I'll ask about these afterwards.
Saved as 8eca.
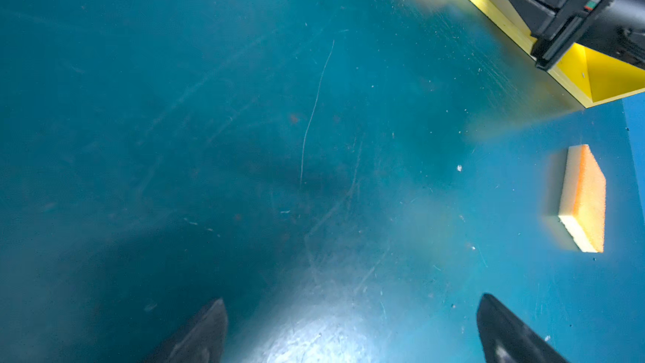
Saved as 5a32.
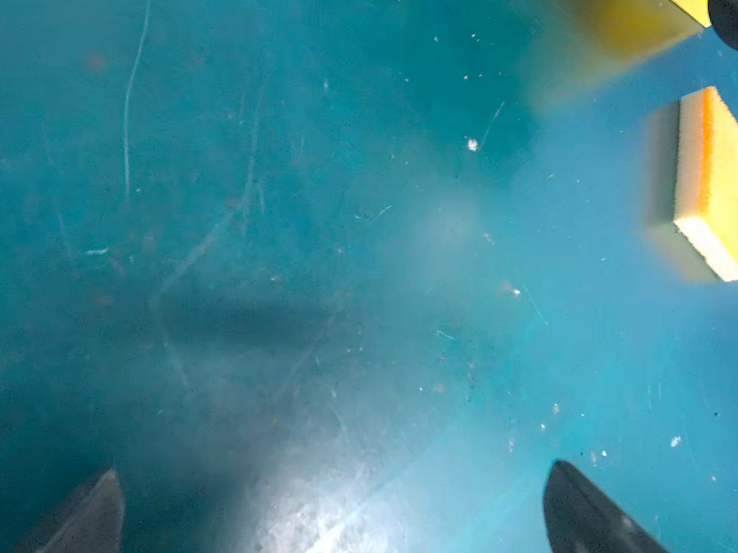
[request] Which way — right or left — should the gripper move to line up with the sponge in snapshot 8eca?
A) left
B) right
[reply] B)
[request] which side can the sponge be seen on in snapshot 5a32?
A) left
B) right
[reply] B)
